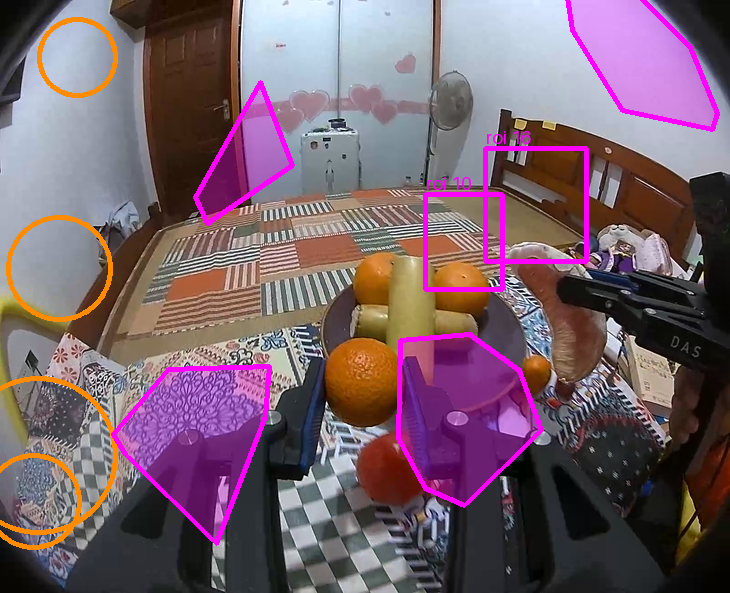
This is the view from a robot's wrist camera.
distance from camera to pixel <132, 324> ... 53cm
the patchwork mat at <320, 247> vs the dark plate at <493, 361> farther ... the patchwork mat
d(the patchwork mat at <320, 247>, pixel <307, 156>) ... 101cm
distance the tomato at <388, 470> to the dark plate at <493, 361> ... 15cm
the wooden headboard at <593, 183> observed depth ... 94cm
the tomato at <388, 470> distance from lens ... 13cm
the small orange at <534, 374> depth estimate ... 20cm
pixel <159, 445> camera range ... 16cm
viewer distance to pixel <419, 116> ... 190cm
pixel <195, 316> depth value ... 57cm
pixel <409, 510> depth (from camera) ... 14cm
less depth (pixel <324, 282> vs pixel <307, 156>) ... pixel <324, 282>
